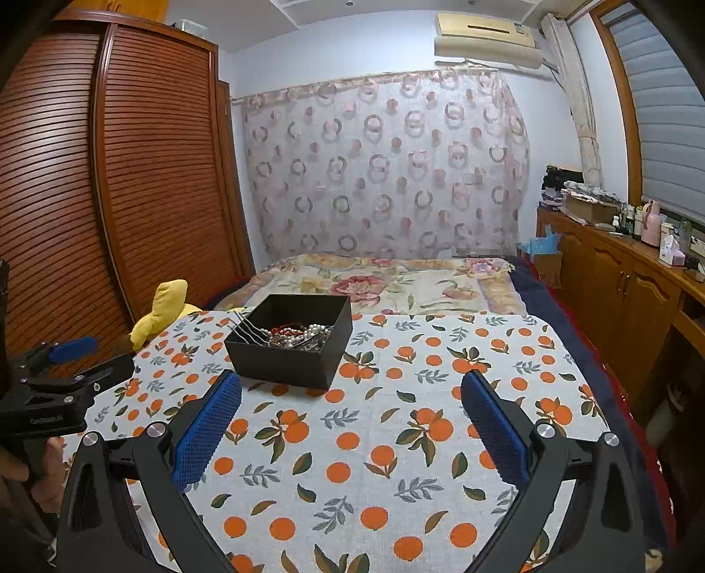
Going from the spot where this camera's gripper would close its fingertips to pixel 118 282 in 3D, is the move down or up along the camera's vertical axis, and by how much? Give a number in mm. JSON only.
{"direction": "up", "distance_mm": 86}

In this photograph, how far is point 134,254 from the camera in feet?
2.39

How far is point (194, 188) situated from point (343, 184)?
1262 millimetres

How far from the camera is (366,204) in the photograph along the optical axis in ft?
6.77

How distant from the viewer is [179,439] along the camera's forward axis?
61 millimetres

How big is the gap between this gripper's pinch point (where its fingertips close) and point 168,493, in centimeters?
10.0

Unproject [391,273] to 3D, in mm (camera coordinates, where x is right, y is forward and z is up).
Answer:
(202, 1330, 115)

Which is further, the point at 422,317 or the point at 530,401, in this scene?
the point at 422,317

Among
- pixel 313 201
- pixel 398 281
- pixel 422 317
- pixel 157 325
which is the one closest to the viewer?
pixel 422 317

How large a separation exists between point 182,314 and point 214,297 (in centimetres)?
53.9

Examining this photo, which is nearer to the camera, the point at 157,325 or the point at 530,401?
the point at 530,401

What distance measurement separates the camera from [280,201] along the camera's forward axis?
217.2 cm

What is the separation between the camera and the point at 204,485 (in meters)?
0.18

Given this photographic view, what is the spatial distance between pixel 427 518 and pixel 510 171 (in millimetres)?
2226

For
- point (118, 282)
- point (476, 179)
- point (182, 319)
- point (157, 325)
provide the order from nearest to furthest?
point (182, 319) < point (157, 325) < point (118, 282) < point (476, 179)

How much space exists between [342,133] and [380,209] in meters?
0.69

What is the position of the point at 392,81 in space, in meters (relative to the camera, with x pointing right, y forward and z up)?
(0.317, 1.577, 1.654)

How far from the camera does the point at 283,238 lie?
231.5 centimetres

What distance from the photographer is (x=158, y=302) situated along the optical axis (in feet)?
1.89

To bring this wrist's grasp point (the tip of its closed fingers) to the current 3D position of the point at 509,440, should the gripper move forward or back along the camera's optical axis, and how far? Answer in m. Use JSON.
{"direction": "back", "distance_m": 0.067}

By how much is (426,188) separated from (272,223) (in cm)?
133.3

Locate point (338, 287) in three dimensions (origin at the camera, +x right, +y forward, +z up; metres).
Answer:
(-0.058, 1.268, 0.047)

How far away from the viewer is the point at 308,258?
4.988 feet

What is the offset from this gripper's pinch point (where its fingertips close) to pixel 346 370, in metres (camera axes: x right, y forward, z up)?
(-0.006, 0.192, -0.052)

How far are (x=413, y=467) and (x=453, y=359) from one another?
0.512 ft

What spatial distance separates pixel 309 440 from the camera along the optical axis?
232mm
